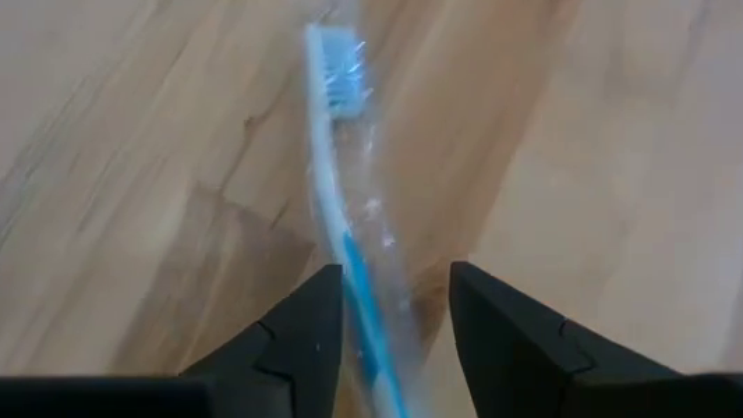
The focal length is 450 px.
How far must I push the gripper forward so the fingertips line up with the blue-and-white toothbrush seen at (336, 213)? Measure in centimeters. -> Looks like 2.9 cm.
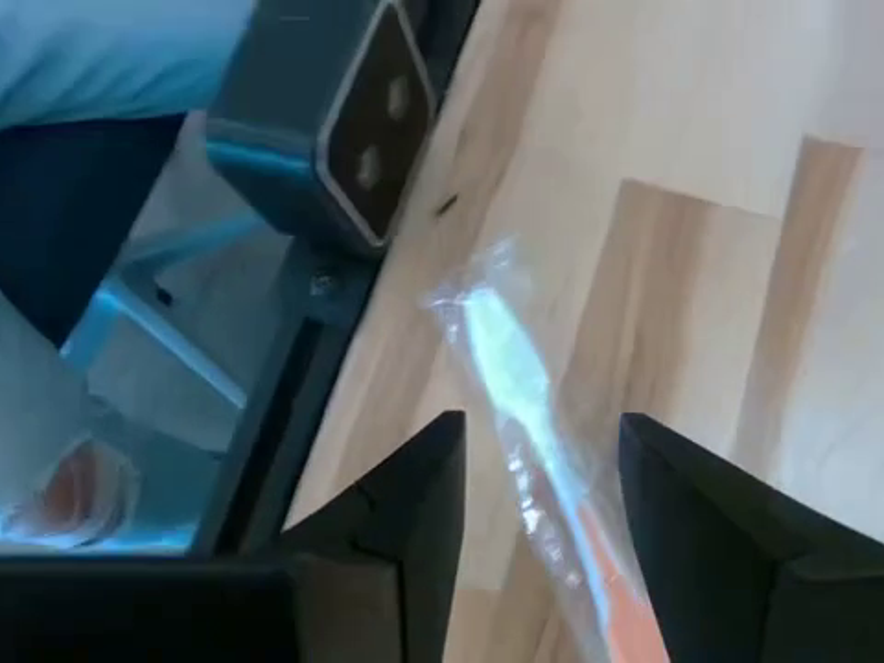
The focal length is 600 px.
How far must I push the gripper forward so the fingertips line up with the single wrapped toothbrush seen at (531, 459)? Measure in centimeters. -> Looks like 2.8 cm.
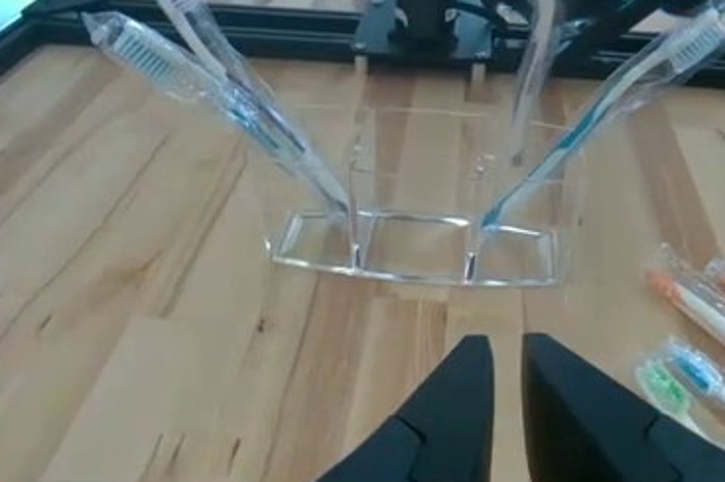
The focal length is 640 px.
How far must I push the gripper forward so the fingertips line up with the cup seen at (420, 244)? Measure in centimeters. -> Looks like 28.7 cm.
